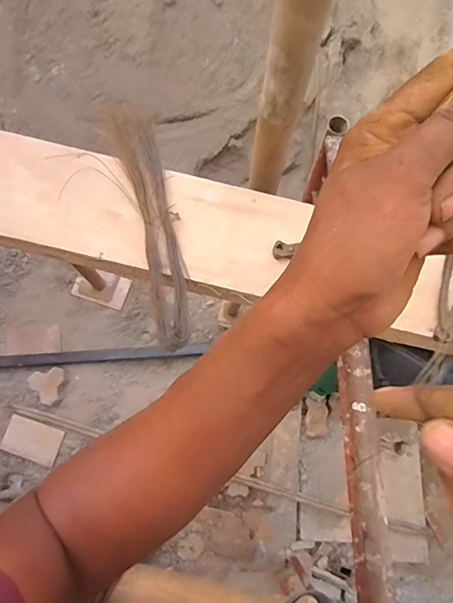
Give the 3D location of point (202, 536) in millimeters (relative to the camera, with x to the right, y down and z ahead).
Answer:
(-124, 1225, 2403)

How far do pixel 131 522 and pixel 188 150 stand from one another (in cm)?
243.0

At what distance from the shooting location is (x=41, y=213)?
77.5 cm

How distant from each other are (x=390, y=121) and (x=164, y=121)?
242.5 cm

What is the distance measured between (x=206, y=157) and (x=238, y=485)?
1.789m

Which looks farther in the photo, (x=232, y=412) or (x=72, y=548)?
(x=72, y=548)

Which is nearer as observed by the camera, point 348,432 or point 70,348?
point 348,432

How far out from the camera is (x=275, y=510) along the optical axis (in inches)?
97.58

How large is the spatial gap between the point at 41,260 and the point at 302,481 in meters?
1.975

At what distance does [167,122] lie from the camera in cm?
244.7

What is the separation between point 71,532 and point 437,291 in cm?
68.3

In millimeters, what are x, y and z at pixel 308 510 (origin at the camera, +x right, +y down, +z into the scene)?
(442, 1133, 2495)

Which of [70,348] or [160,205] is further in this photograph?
[70,348]

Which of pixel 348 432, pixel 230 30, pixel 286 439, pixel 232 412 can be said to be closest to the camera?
pixel 232 412

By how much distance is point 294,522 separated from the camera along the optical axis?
2473mm

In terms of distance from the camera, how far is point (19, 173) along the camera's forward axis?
0.785 meters

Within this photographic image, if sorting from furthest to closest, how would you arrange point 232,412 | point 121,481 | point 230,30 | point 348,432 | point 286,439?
point 286,439
point 230,30
point 348,432
point 121,481
point 232,412

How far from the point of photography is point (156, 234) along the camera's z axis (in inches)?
30.04

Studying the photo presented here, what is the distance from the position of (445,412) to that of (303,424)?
2.499 m

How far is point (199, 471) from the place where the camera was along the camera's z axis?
10.87 inches

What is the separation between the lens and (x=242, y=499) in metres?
2.478

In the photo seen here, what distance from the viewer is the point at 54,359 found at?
9.026ft

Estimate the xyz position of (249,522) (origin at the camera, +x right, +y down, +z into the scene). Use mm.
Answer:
(119, 1166, 2427)
